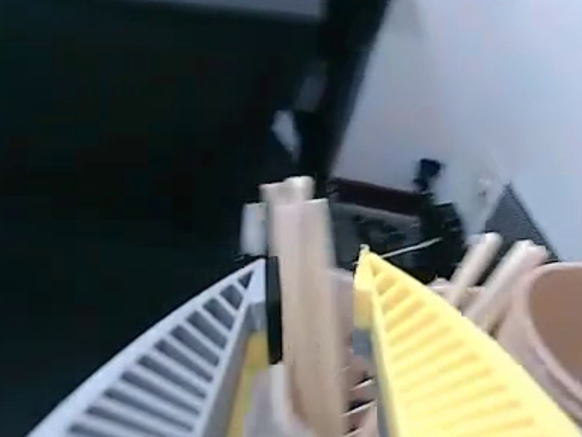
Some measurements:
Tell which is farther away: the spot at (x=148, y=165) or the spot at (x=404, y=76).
the spot at (x=404, y=76)
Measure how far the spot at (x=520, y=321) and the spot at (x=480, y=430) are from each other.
12.7 cm
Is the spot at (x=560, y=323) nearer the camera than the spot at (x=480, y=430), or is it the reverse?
the spot at (x=480, y=430)
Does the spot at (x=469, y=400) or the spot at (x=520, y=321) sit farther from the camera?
the spot at (x=520, y=321)
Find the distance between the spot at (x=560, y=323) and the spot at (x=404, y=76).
139.8 cm
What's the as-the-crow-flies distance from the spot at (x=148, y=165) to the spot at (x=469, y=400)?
35.0 cm
